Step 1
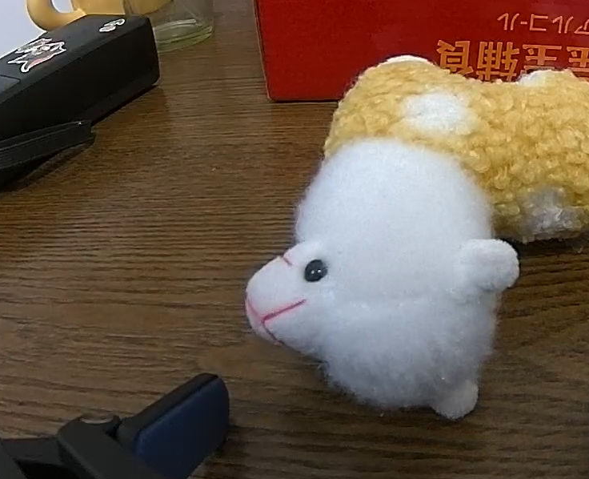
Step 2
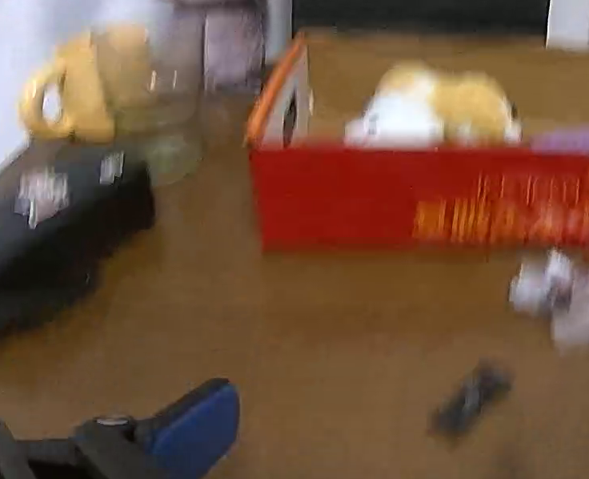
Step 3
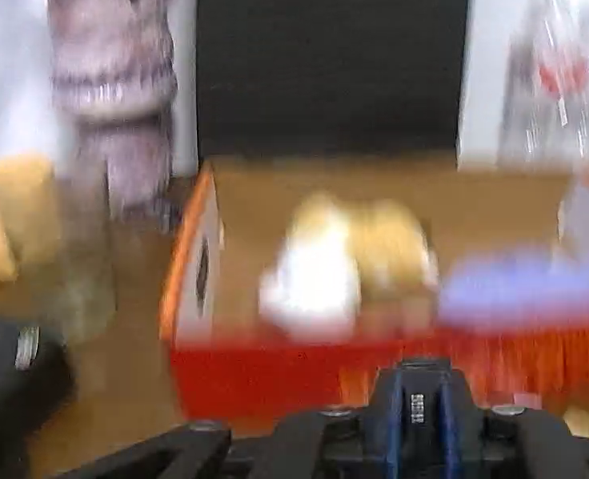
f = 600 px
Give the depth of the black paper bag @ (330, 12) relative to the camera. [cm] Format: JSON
{"value_cm": 51.9}
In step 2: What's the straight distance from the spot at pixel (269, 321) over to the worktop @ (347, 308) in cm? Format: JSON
{"value_cm": 4.0}
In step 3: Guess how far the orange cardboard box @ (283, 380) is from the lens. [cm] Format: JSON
{"value_cm": 31.0}
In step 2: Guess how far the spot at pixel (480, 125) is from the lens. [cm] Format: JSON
{"value_cm": 41.5}
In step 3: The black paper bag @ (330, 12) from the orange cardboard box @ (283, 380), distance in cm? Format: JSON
{"value_cm": 35.1}
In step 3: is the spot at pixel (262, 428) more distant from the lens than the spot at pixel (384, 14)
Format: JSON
{"value": false}
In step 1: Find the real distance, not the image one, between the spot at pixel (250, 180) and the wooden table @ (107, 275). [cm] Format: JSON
{"value_cm": 7.5}
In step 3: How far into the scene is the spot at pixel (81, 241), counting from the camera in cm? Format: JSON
{"value_cm": 38.8}
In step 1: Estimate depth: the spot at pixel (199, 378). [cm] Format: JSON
{"value_cm": 14.6}
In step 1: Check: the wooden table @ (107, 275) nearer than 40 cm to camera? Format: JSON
{"value": true}
